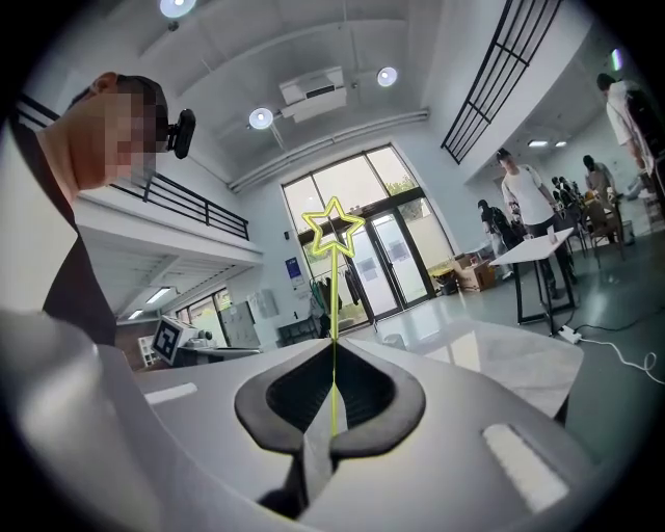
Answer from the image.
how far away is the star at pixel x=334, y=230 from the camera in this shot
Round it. around 3.7 m
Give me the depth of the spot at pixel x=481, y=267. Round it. around 2.3 m
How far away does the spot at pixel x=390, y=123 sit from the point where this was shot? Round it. around 3.3 m
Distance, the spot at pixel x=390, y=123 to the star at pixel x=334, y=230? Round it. around 3.4 m
